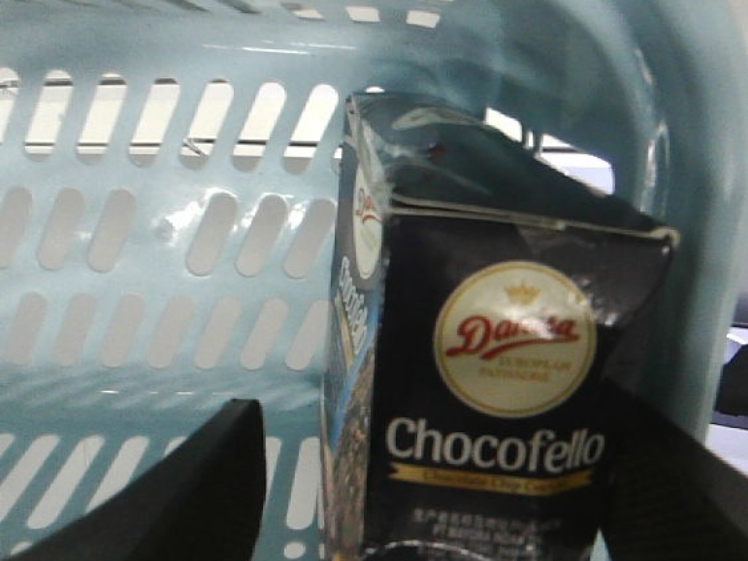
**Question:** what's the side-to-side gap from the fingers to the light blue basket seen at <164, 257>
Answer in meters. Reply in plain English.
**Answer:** Lining my fingers up with the light blue basket seen at <164, 257> takes a sideways move of 0.10 meters to the left.

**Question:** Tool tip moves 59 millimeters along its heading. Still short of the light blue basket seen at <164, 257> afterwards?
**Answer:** Yes

